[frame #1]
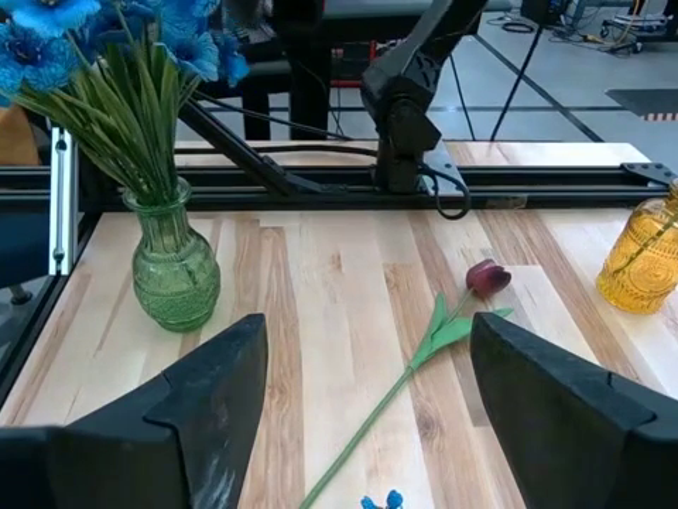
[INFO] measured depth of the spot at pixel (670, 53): 165.7 inches
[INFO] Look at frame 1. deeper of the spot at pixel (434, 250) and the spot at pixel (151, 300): The spot at pixel (434, 250)
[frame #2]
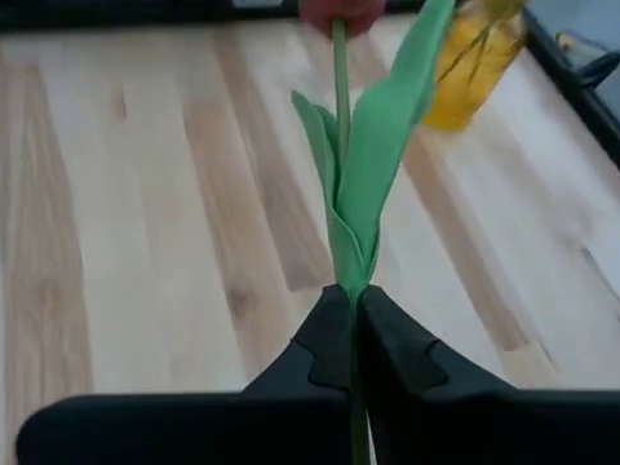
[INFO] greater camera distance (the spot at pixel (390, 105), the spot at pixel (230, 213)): The spot at pixel (230, 213)
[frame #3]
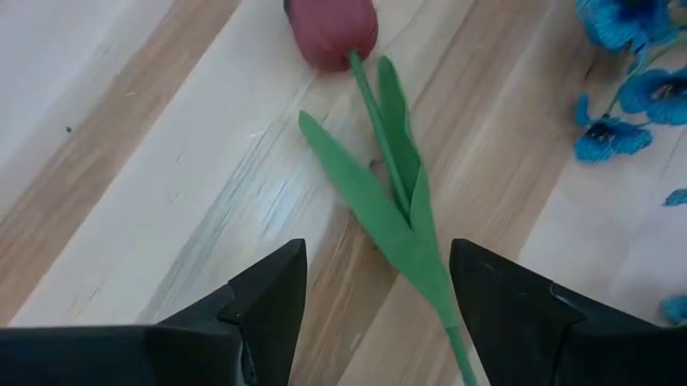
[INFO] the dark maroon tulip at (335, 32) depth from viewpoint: 5.7 inches
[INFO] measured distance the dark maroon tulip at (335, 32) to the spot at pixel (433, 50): 2.3 inches
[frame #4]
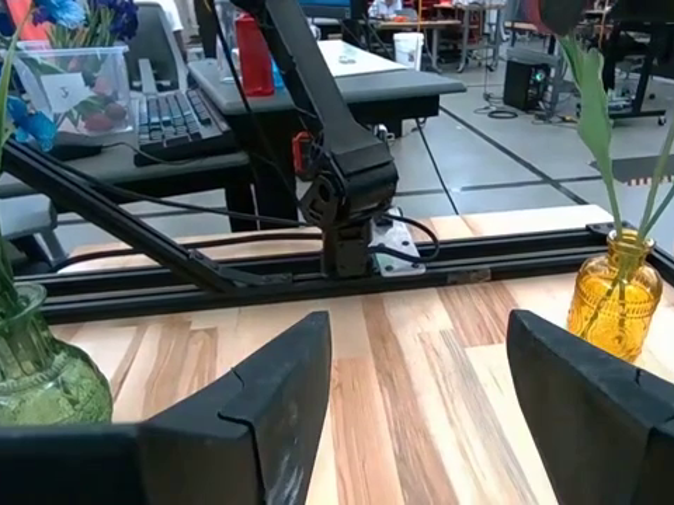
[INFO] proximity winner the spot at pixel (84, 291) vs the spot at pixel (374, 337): The spot at pixel (374, 337)
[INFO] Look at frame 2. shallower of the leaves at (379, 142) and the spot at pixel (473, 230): The leaves at (379, 142)
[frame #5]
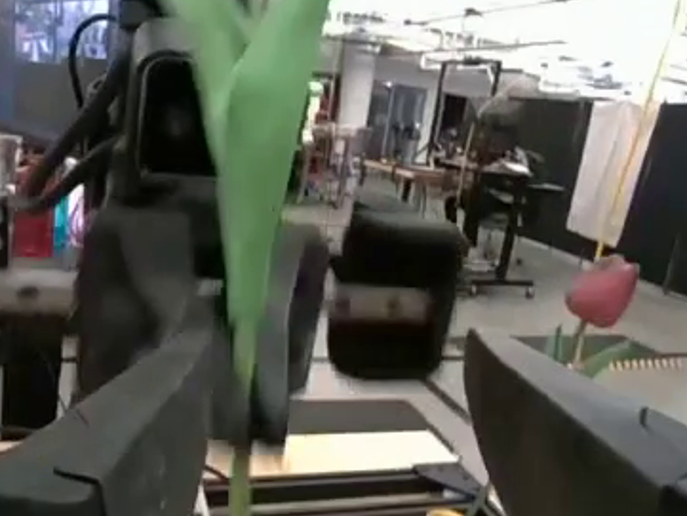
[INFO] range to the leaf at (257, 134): 5.1 inches
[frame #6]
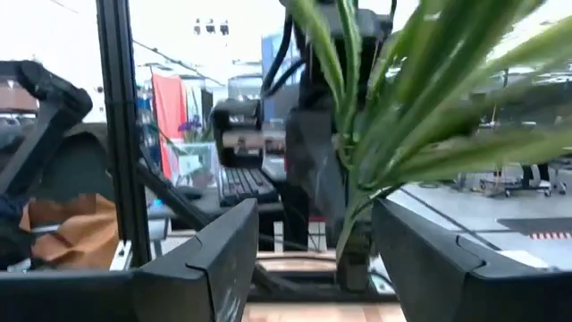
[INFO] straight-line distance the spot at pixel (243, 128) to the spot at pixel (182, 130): 39.7 inches
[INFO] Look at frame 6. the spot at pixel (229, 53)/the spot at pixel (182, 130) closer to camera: The spot at pixel (182, 130)
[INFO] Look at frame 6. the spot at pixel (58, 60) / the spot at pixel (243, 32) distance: 96.7 inches
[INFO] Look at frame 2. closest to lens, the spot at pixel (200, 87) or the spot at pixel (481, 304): The spot at pixel (481, 304)
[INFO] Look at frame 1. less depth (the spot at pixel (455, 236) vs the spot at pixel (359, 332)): The spot at pixel (359, 332)
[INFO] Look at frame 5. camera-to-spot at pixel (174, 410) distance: 3.1 inches
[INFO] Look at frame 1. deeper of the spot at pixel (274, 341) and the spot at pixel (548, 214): The spot at pixel (548, 214)
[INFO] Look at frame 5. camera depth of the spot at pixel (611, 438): 2.8 inches
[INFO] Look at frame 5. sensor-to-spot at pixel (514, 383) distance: 3.5 inches
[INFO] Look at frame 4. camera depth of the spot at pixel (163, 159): 29.2 inches
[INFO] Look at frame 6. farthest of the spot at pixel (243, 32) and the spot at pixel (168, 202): The spot at pixel (243, 32)
